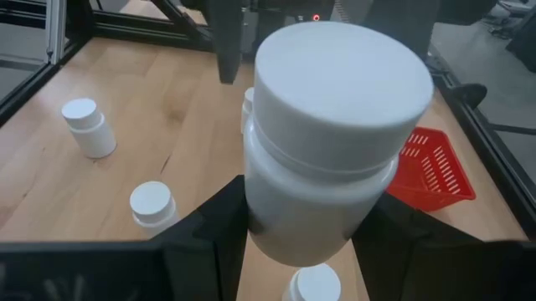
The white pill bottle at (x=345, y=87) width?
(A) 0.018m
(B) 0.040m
(B)
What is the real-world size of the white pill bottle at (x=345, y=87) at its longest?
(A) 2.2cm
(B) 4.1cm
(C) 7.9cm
(C)
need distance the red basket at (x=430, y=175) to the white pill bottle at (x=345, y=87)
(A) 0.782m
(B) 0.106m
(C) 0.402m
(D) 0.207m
(C)
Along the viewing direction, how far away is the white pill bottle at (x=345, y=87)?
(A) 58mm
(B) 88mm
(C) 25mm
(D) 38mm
(A)
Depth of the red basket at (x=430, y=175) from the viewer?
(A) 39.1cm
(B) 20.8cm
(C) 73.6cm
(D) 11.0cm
(A)
